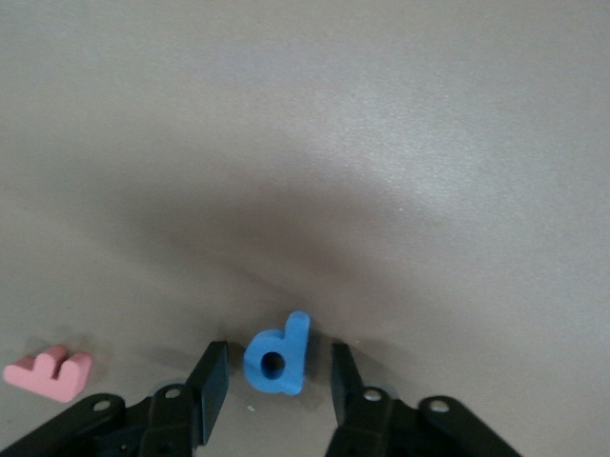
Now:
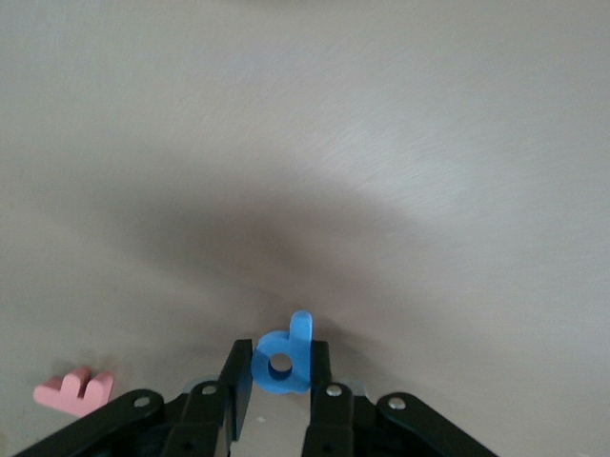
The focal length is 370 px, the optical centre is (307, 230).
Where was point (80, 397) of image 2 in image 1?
[54, 378]
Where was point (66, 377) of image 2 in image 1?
[39, 356]
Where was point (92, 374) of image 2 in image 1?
[69, 354]
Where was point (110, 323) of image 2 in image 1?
[88, 299]
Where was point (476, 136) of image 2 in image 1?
[501, 101]
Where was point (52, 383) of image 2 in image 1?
[25, 362]
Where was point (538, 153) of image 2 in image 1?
[570, 123]
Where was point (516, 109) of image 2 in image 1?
[548, 72]
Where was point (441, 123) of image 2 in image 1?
[463, 85]
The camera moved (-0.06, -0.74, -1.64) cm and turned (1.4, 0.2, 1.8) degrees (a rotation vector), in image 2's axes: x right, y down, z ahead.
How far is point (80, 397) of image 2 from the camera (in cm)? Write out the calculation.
In image 1: (54, 378)
Lens distortion: small
With the camera's turn undone = (54, 378) rotated by (-1.4, -0.2, -1.8) degrees = (54, 397)
Parallax in x = 54 - 80 = -26 px
Pixels from centre = 54 - 307 = -253 px
Depth = (focal length * move right - pixels from centre * move ahead) / parallax = (370 * (-0.06) - (-253) * (-1.64)) / (-26) = (-22.2 - 414.92) / (-26) = -437.12 / (-26) = 16.8 cm
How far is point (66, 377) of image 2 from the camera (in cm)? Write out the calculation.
In image 1: (39, 356)
Lens distortion: small
With the camera's turn undone = (39, 356) rotated by (-1.4, -0.2, -1.8) degrees = (39, 375)
Parallax in x = 39 - 66 = -27 px
Pixels from centre = 39 - 307 = -268 px
Depth = (focal length * move right - pixels from centre * move ahead) / parallax = (370 * (-0.06) - (-268) * (-1.64)) / (-27) = (-22.2 - 439.52) / (-27) = -461.72 / (-27) = 17.1 cm
